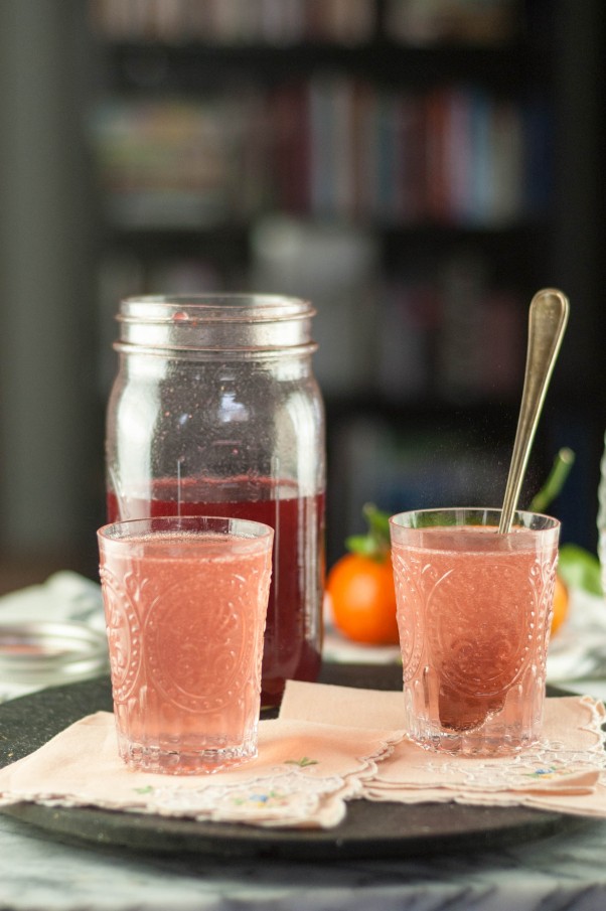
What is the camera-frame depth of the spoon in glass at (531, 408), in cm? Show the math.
Edges: (543, 289), (509, 532)
Real span parallel to the image plane ≈ 10.3 cm
Span in pixels = √((543 - 509)² + (532 - 289)²) = 245 px
Focal length ≈ 2410 px
Distance from the camera = focal length · real span / span in pixels = 2410 · 10.3 / 245 = 101.3 cm
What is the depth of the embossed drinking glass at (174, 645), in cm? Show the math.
Edges: (185, 516), (185, 773)
Real span parallel to the image plane ≈ 10.3 cm
Span in pixels = 773 - 516 = 257 px
Distance from the camera = focal length · real span / span in pixels = 2410 · 10.3 / 257 = 96.6 cm
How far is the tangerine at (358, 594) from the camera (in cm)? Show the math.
Edges: (361, 554), (361, 644)
Real span parallel to the image plane ≈ 4.7 cm
Span in pixels = 644 - 554 = 90 px
Distance from the camera = focal length · real span / span in pixels = 2410 · 4.7 / 90 = 125.9 cm
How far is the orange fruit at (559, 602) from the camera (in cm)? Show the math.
Edges: (557, 574), (552, 639)
Real span parallel to the image plane ≈ 3.5 cm
Span in pixels = √((557 - 552)² + (639 - 574)²) = 65 px
Distance from the camera = focal length · real span / span in pixels = 2410 · 3.5 / 65 = 129.8 cm
